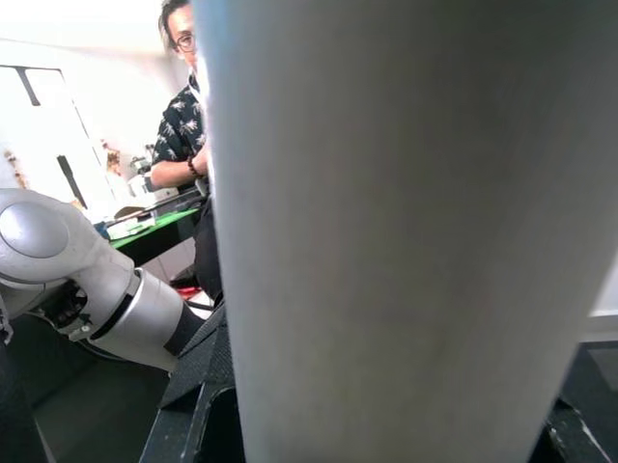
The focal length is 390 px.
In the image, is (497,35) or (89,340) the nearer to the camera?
(497,35)

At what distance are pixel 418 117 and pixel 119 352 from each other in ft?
0.97

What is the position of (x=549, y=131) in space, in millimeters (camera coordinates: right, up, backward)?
(25, 10, -40)

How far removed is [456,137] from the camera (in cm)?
4.0

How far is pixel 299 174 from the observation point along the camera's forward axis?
0.145 ft

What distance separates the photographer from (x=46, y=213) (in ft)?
0.79

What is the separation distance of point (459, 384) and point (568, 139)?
3.2cm

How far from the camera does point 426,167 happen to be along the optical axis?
0.04m

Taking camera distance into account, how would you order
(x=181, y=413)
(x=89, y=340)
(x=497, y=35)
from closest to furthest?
(x=497, y=35)
(x=181, y=413)
(x=89, y=340)

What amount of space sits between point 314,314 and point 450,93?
1.18 inches

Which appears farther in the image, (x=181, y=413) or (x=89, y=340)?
(x=89, y=340)

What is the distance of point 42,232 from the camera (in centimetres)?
23.2

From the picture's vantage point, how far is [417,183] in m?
0.04

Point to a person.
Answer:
[184,107]

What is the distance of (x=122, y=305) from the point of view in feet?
0.89

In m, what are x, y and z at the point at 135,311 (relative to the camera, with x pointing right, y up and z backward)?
(-0.118, -0.058, -0.272)

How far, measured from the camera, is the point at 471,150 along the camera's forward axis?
4.0 cm
